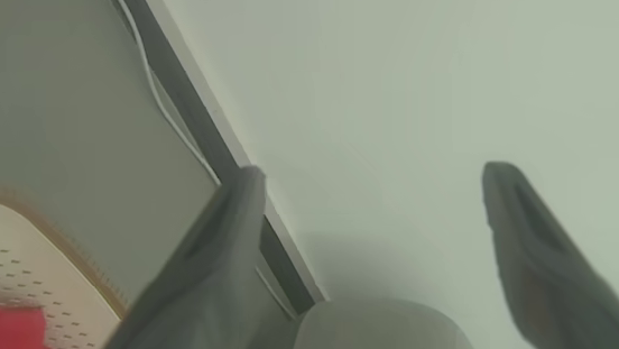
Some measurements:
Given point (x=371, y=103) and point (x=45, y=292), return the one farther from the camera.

point (x=371, y=103)

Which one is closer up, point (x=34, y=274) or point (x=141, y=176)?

point (x=34, y=274)

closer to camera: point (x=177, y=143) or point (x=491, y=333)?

point (x=177, y=143)

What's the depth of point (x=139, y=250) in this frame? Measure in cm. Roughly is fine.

73 centimetres

